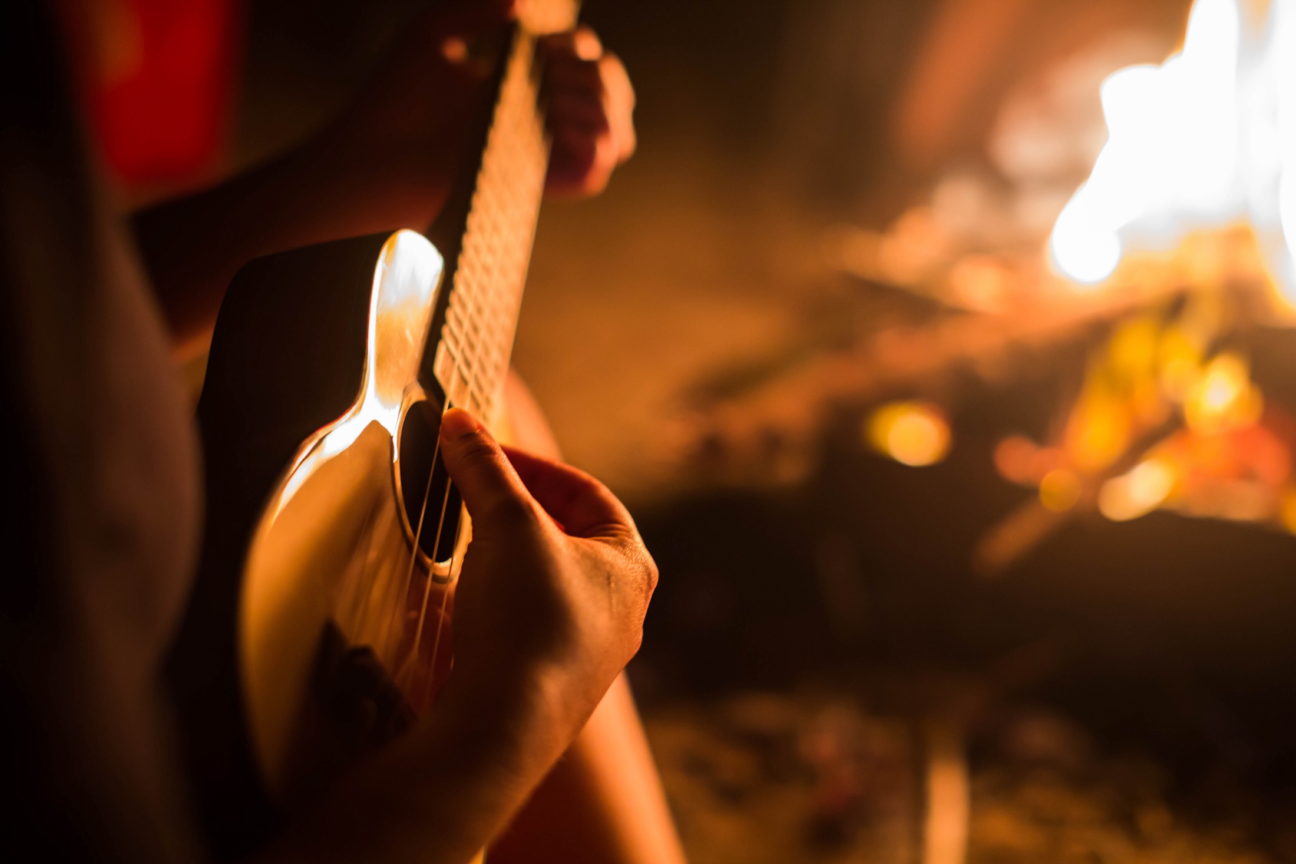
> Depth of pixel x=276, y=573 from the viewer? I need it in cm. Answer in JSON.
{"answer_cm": 24.8}
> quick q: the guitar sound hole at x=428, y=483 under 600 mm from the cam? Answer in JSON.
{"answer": true}
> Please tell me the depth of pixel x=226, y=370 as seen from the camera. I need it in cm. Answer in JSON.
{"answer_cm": 29.7}
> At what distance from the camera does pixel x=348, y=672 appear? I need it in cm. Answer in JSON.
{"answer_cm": 27.6}
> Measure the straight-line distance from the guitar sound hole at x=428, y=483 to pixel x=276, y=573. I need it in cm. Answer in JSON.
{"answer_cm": 8.3}
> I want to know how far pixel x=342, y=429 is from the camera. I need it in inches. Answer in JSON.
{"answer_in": 10.8}
